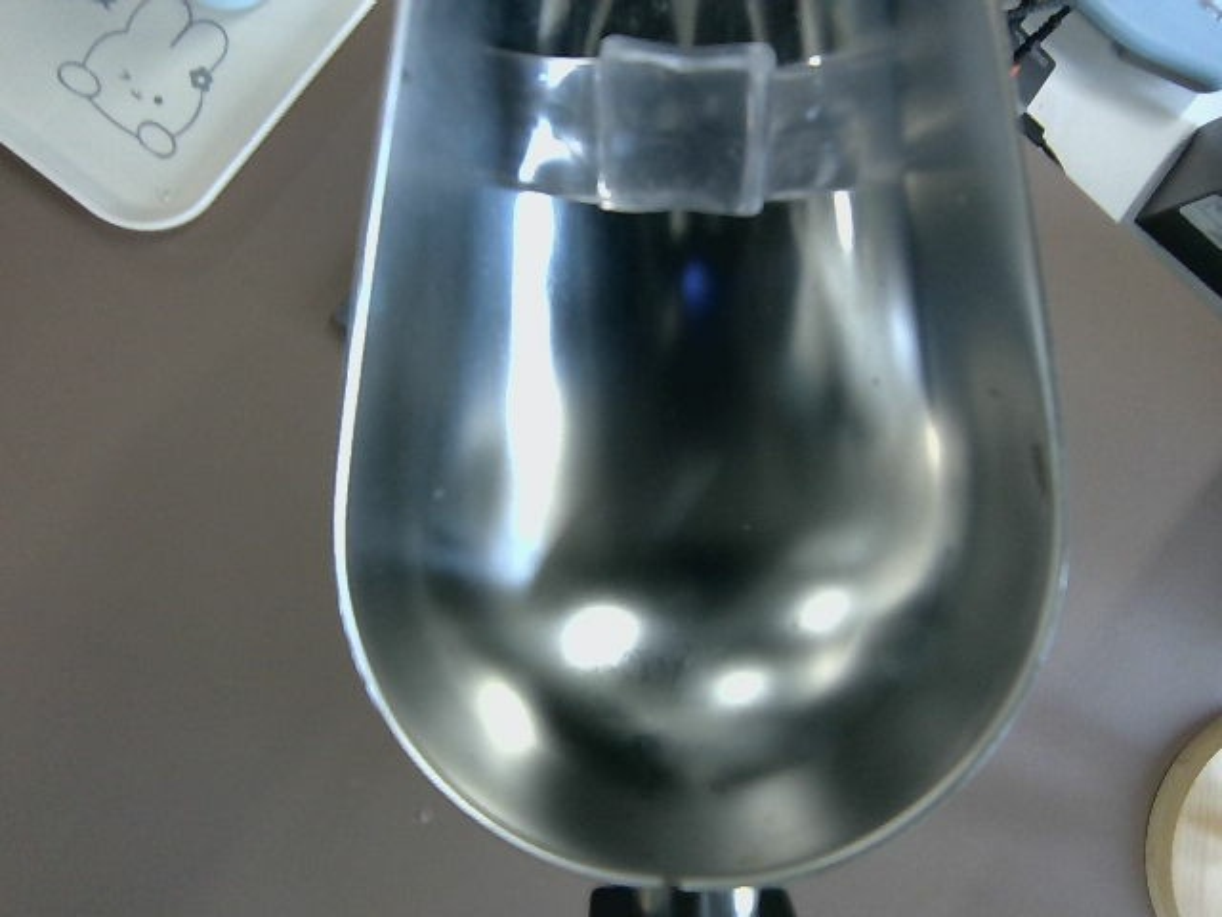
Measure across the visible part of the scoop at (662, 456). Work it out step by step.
Physical size ≈ 15.0 cm
Edge pixels: (340, 456), (1058, 456)
Size in pixels = 1058 − 340 = 718 px
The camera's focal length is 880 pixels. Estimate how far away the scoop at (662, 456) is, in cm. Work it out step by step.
Distance = focal length × physical size ÷ size in pixels = 880 × 15.0 ÷ 718 = 18.4 cm
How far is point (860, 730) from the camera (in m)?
0.173
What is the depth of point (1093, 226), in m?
0.444
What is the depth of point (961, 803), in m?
0.435
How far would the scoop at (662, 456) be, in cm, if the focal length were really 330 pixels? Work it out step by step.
Distance = focal length × physical size ÷ size in pixels = 330 × 15.0 ÷ 718 = 6.9 cm
